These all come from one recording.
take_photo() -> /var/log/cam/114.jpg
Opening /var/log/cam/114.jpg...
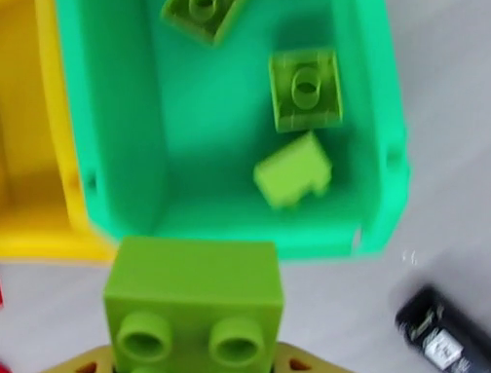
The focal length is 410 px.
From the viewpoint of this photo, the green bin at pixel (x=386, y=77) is 0.125 metres away.
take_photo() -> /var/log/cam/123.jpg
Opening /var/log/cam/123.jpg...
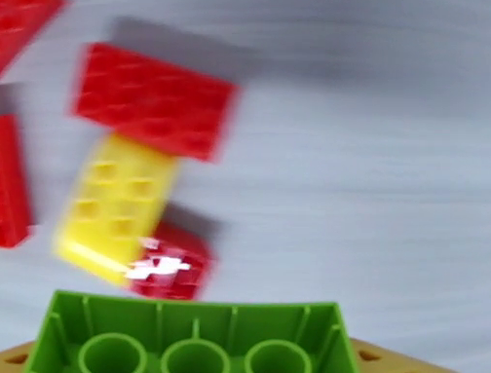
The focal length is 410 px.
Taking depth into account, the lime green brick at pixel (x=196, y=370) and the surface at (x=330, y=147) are 0.118 metres apart.
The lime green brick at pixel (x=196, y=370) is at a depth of 0.074 metres.
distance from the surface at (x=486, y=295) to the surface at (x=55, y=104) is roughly 0.241 metres
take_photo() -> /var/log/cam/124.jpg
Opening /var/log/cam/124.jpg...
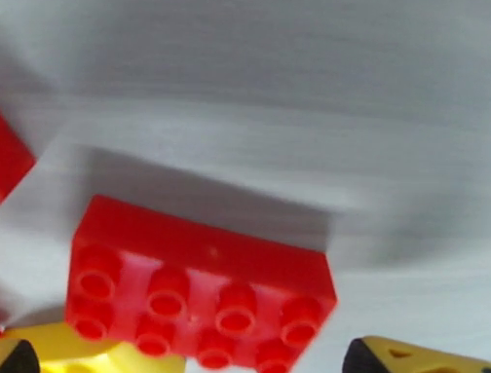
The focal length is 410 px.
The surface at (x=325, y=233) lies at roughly 0.104 metres from the camera.
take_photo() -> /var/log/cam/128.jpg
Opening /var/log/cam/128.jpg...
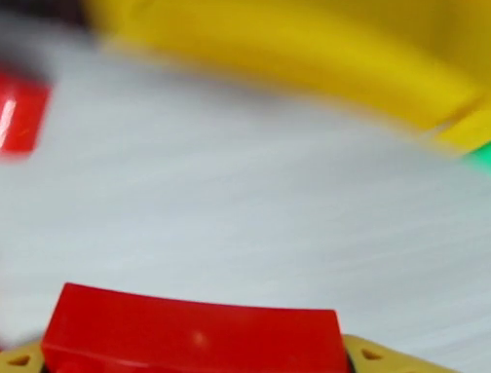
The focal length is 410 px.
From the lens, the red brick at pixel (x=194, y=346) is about 0.076 metres away.
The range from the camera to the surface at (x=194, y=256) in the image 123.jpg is 0.170 metres.
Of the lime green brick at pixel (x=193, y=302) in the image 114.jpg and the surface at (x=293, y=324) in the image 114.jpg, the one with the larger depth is the surface at (x=293, y=324) in the image 114.jpg.
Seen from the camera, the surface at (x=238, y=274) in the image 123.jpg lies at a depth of 0.191 metres.
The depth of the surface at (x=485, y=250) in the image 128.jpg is 0.170 metres.
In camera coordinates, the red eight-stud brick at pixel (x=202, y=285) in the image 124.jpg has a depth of 0.091 metres.
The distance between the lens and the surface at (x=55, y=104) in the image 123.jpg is 0.173 metres.
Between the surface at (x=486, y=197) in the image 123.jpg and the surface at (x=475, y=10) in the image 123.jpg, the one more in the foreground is the surface at (x=475, y=10) in the image 123.jpg.
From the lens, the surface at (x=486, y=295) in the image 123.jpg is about 0.186 metres away.
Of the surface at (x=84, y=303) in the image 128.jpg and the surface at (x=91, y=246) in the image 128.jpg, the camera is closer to the surface at (x=84, y=303) in the image 128.jpg.
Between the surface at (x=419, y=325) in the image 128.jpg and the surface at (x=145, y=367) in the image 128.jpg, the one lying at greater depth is the surface at (x=419, y=325) in the image 128.jpg.
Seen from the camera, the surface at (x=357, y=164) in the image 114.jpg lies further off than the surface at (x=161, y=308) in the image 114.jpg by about 0.125 metres.
